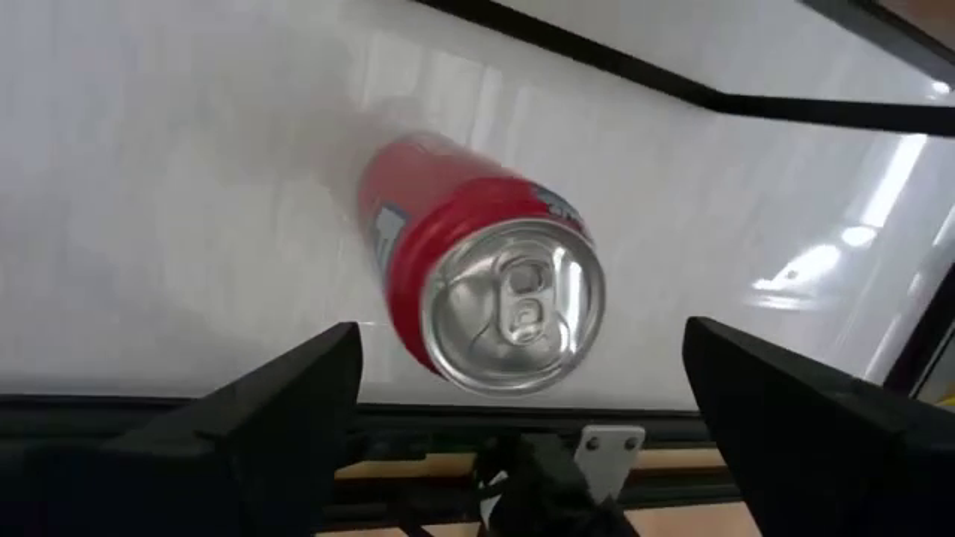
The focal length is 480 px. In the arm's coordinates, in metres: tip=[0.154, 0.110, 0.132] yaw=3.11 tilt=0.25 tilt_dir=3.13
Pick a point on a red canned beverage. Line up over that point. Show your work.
Red canned beverage: pixel (479, 239)
Where the gripper would land: (497, 315)
Offset right in the image ≈ -0.005 m
Offset up in the image ≈ 0.020 m
Image right, in the arm's axes = (cos(yaw), sin(yaw)) = (cos(3.11), sin(3.11)) = (-1.000, 0.032)
Image up, in the arm's axes = (-sin(yaw), cos(yaw)) = (-0.032, -1.000)
Move = offset right × image right + offset up × image up = -0.005 × (-1.000, 0.032) + 0.020 × (-0.032, -1.000) = (0.004, -0.020) m
Target = tip + move = (0.154, 0.110) + (0.004, -0.020) = (0.158, 0.090) m
Distance to move = √(0.004² + (-0.020)²) = 0.02040 m
Lined up before moving (within 0.02 m)? 0.02040 ≥ 0.02, so no
